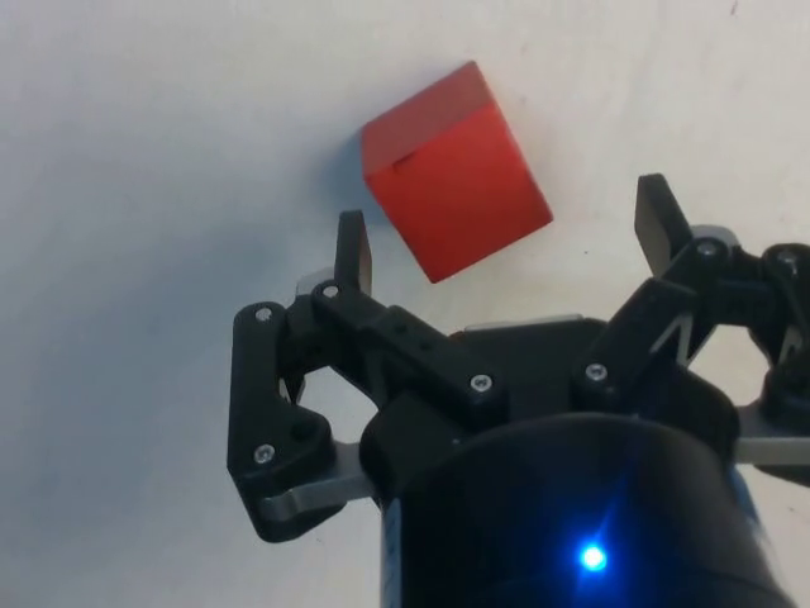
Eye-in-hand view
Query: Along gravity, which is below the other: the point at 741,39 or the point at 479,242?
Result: point at 741,39
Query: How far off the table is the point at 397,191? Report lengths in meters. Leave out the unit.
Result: 0.049
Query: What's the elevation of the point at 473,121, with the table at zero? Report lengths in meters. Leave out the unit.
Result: 0.050
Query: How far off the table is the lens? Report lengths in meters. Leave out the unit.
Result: 0.293
